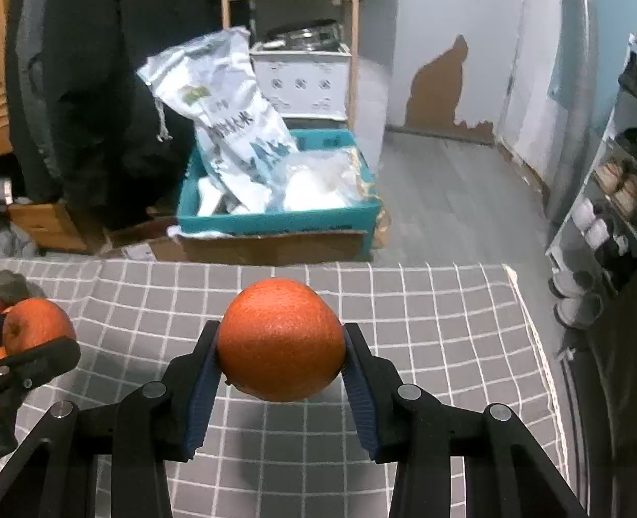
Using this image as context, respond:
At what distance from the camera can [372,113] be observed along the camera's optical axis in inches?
40.61

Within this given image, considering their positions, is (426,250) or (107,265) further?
(426,250)

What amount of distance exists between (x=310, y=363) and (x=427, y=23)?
1610 mm

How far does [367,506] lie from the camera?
0.231m

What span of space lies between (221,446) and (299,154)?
451 mm

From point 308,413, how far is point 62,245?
99.5 cm

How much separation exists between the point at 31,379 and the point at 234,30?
24.05 inches

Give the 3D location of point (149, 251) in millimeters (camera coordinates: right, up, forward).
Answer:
(-418, 17, 714)

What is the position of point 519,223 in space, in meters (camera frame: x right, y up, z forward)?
(0.846, 0.141, 1.135)

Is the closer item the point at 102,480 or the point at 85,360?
the point at 102,480

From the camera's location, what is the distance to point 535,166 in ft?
4.405

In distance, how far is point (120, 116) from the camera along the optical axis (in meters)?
0.520

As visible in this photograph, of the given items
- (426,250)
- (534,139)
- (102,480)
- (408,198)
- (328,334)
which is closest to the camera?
(328,334)

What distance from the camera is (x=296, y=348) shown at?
3.61 inches

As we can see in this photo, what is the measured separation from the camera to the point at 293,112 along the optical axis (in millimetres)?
690

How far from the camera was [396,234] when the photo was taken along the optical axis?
1.045 m

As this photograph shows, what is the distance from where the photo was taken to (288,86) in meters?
0.641

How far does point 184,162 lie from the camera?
61.1cm

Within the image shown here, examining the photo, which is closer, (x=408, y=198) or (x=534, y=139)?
(x=408, y=198)

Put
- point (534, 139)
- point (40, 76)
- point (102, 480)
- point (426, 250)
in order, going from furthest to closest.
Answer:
point (534, 139) → point (426, 250) → point (40, 76) → point (102, 480)

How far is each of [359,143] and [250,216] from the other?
76.3 cm

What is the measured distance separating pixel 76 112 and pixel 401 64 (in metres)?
1.399

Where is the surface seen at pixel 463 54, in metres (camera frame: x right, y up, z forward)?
(0.756, 0.991, 1.224)
